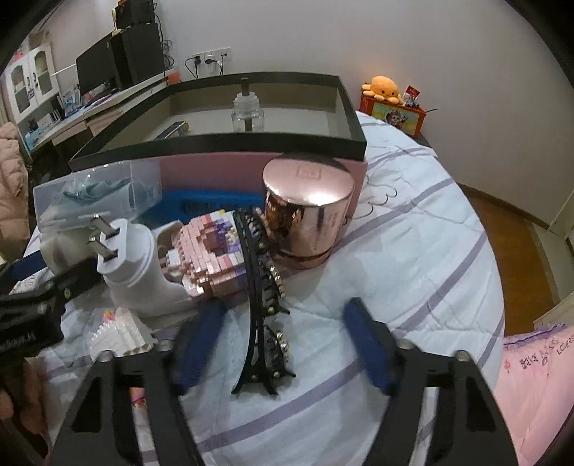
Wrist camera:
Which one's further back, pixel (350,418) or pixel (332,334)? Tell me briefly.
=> The farther one is pixel (332,334).
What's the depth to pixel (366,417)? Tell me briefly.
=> It's 7.7 centimetres away.
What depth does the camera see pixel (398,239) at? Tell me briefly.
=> That's 14.1 centimetres.
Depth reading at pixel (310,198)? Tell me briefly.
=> I'd say 9.6 centimetres.
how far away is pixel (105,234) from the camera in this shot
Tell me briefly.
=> Somewhere near 8.2 centimetres.
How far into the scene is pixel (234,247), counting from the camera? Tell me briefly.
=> About 11.5 centimetres.
